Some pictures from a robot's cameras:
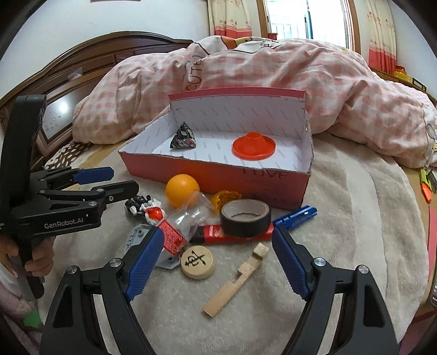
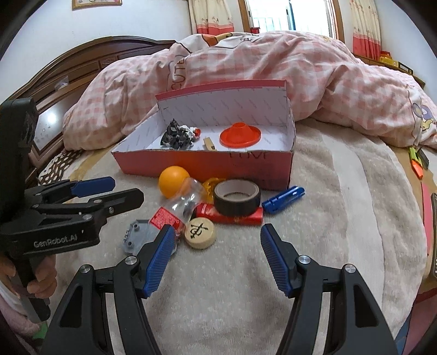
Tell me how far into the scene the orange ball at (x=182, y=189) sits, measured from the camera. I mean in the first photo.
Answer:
From the lens, the orange ball at (x=182, y=189) is about 17.3 cm away.
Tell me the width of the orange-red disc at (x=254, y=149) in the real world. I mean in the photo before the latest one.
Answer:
The width of the orange-red disc at (x=254, y=149) is 7.2 cm.
